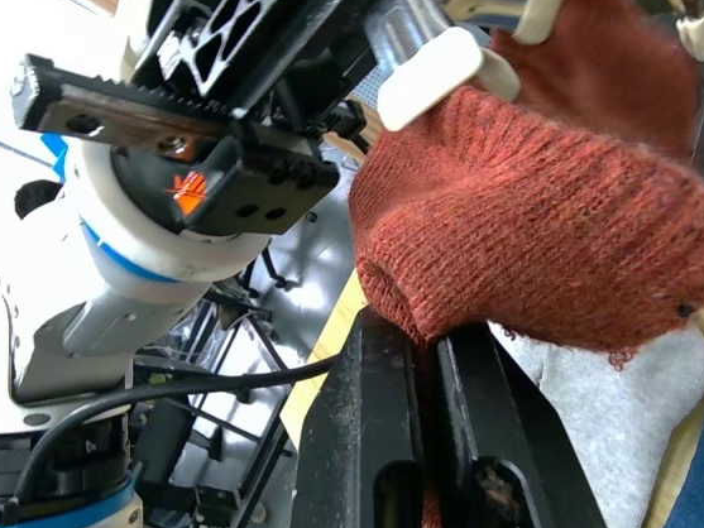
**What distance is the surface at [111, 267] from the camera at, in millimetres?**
~148 millimetres

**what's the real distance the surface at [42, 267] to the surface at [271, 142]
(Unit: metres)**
~0.100 metres

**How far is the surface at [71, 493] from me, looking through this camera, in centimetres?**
~19.8 centimetres

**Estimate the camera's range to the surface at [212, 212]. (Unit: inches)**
~4.7 inches

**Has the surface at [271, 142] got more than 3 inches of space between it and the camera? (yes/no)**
Yes

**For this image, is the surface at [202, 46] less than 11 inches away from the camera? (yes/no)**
Yes

